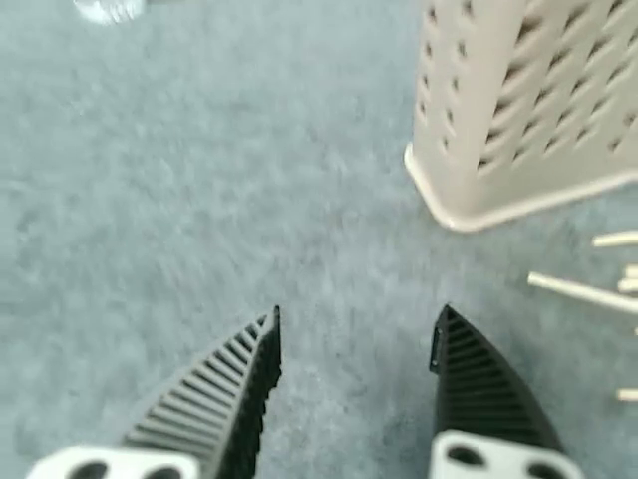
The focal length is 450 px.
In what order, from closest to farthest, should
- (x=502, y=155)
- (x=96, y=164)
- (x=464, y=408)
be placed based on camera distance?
(x=464, y=408) < (x=502, y=155) < (x=96, y=164)

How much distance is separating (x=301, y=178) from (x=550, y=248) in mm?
122

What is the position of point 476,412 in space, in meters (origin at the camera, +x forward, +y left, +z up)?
(0.084, -0.031, -0.033)

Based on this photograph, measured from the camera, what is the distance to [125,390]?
0.620ft

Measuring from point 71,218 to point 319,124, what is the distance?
0.140m

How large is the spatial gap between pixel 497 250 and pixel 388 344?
66 millimetres

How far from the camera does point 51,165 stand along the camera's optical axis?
255mm

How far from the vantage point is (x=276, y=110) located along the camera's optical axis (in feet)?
0.852

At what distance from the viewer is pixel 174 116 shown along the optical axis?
267 millimetres

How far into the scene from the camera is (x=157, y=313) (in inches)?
8.06

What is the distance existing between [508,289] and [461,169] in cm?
5.7

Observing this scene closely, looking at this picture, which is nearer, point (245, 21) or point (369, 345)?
point (369, 345)

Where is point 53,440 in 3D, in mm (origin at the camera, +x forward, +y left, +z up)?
(181, 103, -82)

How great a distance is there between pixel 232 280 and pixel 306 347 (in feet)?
0.153

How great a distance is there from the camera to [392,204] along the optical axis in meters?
0.223

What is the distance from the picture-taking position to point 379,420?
181mm

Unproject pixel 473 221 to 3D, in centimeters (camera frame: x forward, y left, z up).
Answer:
(21.0, -7.5, 0.7)

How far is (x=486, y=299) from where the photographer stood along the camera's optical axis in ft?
0.644

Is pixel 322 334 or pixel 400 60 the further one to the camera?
pixel 400 60

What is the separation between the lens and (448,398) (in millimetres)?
89

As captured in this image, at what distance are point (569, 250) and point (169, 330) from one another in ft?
0.595

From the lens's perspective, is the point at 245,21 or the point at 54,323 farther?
the point at 245,21

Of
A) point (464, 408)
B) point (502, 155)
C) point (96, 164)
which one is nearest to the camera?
point (464, 408)
